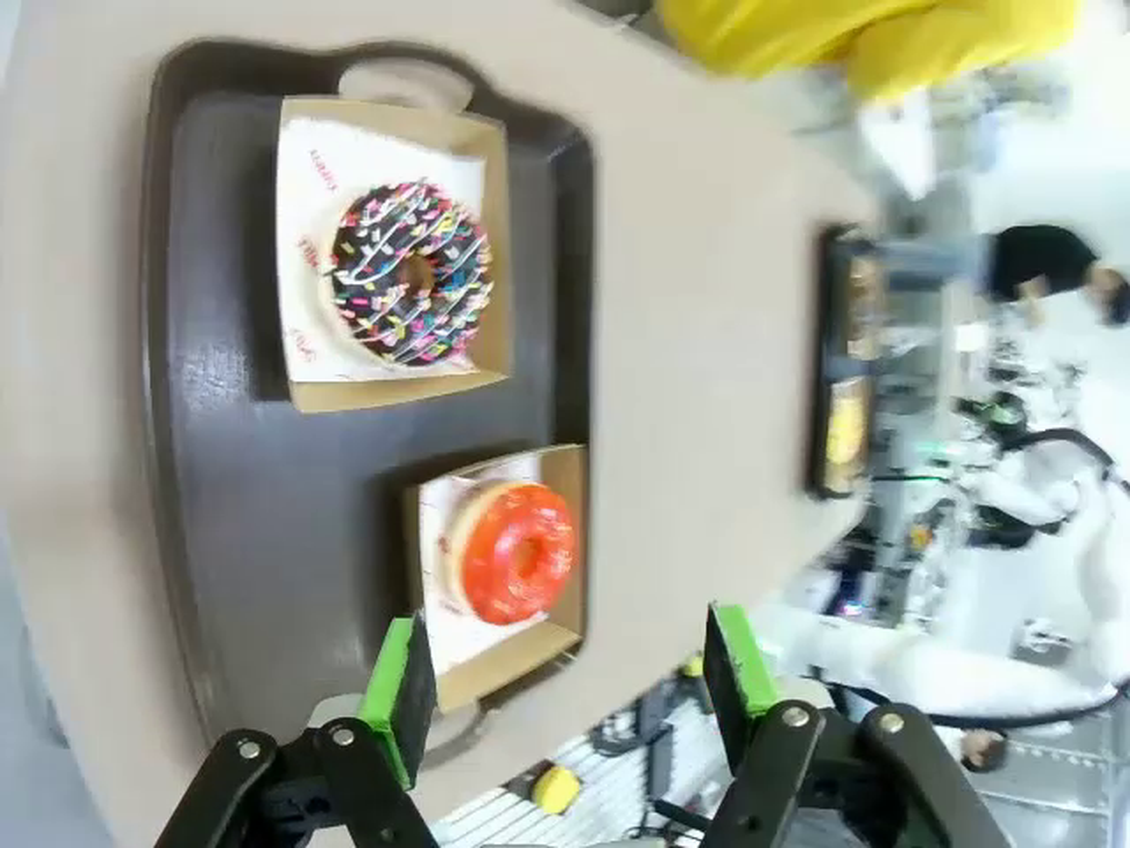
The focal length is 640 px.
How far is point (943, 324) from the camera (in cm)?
221.1
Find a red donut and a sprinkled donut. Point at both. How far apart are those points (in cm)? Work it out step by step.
Red donut: at (512, 539), depth ≈ 37.5 cm
Sprinkled donut: at (410, 257), depth ≈ 29.3 cm
Offset across the image ≈ 15.4 cm
Depth offset = 37.5 − 29.3 = 8.2 cm
Total distance = √(offset across the image² + depth offset²) = √(15.4² + 8.2²) = 17.4 cm
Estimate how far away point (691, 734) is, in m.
1.017
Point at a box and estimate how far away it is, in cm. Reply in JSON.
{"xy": [336, 375], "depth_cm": 30.5}
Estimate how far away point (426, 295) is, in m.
0.303
